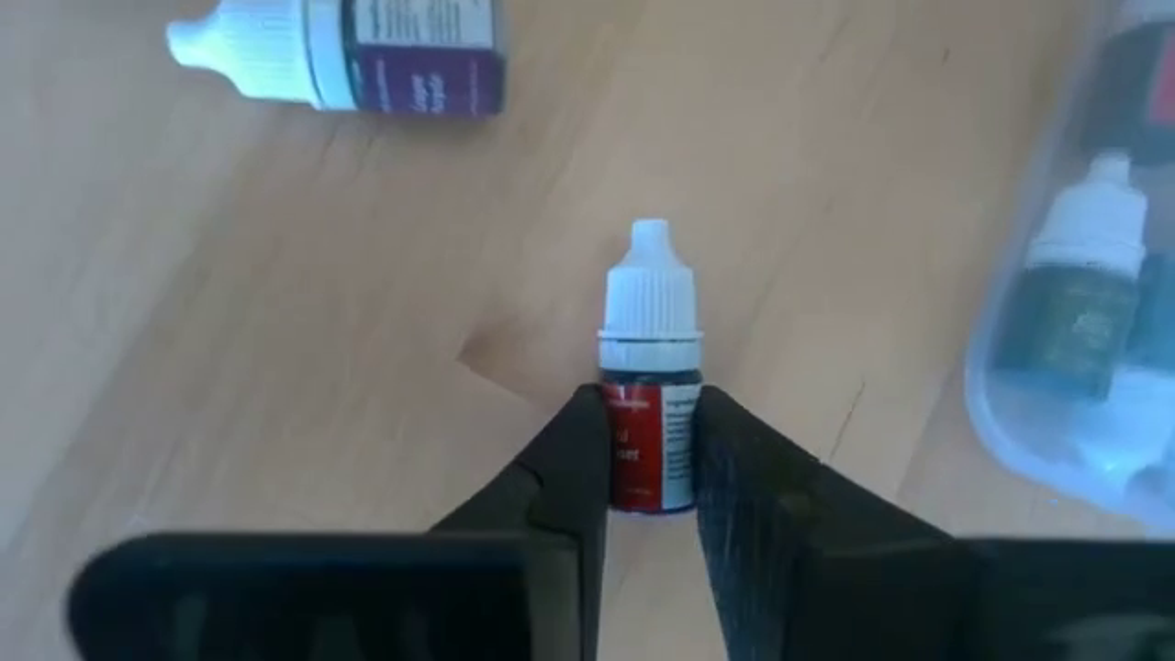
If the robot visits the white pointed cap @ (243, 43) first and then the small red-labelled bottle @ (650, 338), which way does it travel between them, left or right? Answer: Right
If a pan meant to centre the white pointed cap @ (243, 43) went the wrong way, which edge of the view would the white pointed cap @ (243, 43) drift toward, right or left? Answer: Left
